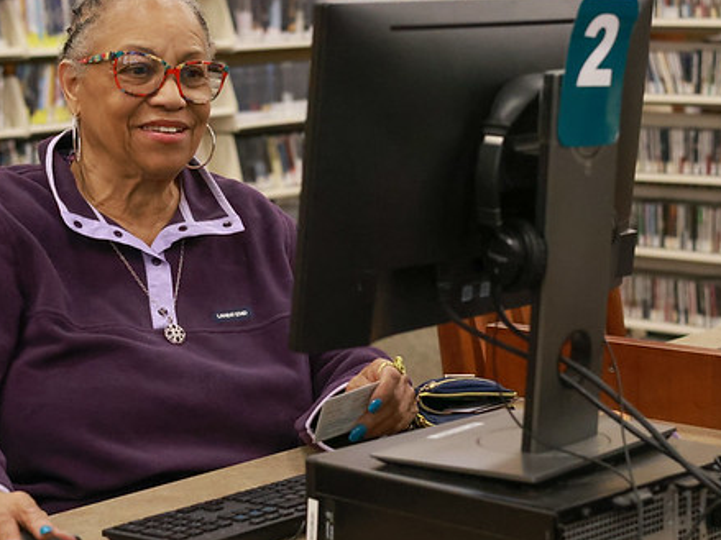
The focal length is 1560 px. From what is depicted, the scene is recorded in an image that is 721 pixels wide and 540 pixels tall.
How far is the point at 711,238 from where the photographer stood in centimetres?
613

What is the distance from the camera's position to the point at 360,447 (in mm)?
1552

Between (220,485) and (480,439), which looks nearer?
(480,439)

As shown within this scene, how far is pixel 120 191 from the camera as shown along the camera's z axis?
204 cm

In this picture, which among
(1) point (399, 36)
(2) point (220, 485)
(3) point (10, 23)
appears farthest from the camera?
(3) point (10, 23)

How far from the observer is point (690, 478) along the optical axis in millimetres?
1488

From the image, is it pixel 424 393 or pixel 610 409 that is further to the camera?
pixel 424 393

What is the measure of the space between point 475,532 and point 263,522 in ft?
0.94

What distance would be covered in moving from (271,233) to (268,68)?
431 cm

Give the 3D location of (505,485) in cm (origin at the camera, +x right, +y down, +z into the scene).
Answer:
(13, 19, 141)

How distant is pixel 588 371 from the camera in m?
1.49

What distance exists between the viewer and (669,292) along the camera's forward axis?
6.26m

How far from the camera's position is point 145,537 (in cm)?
156

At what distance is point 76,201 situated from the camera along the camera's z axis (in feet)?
6.53

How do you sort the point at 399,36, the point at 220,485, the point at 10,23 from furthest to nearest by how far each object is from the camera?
the point at 10,23 → the point at 220,485 → the point at 399,36

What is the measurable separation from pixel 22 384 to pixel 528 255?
0.73 m

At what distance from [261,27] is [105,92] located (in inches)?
175

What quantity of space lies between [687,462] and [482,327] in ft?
2.70

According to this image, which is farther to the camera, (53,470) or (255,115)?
(255,115)

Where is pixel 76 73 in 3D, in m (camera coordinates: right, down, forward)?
(-0.38, -0.26, 2.06)

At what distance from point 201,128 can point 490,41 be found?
0.70 m

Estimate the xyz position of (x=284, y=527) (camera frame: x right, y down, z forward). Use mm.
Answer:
(-78, 265, 1598)

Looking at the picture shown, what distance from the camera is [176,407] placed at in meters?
1.92
